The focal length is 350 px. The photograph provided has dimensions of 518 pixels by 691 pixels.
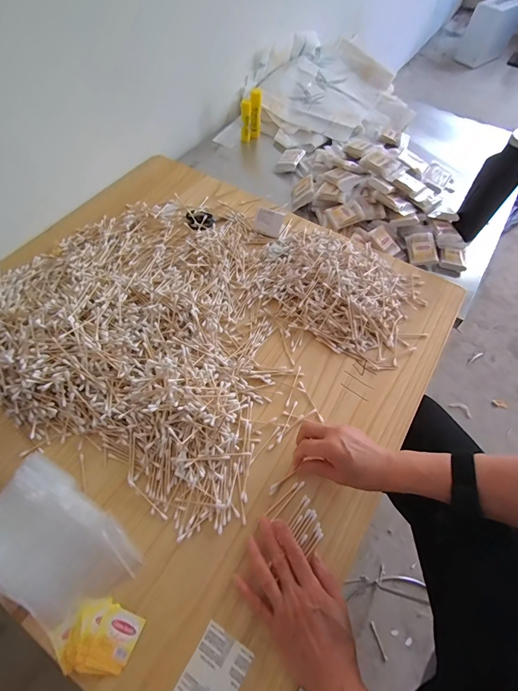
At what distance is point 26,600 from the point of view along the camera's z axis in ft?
1.218

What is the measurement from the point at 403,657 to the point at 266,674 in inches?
23.09

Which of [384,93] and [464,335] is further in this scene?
[464,335]

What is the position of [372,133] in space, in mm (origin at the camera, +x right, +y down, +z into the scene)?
(313, -583, 952)

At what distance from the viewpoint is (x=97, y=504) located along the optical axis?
1.439ft

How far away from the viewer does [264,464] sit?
18.84 inches

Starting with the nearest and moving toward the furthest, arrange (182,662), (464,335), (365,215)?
(182,662)
(365,215)
(464,335)

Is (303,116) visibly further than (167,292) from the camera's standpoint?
Yes

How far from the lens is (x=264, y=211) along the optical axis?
0.667m

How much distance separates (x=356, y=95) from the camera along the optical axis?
1005mm

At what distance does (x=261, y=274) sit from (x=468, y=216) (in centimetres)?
50.3

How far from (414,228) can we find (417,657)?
92.7 cm

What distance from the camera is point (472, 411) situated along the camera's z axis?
3.334 ft

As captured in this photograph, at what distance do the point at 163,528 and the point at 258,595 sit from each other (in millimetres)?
137

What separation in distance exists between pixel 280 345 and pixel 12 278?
0.476 m

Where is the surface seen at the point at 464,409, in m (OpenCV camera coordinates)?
(0.603, 0.188, 1.019)

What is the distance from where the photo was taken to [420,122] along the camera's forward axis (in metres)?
1.029

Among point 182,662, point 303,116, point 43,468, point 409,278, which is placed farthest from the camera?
point 303,116

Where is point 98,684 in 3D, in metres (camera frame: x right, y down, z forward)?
(-0.167, 0.352, 0.360)

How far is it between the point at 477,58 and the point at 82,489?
2817 millimetres

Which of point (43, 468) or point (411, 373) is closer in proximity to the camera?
point (43, 468)

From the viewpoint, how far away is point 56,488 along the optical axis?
16.53 inches

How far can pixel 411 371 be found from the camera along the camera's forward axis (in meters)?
0.553
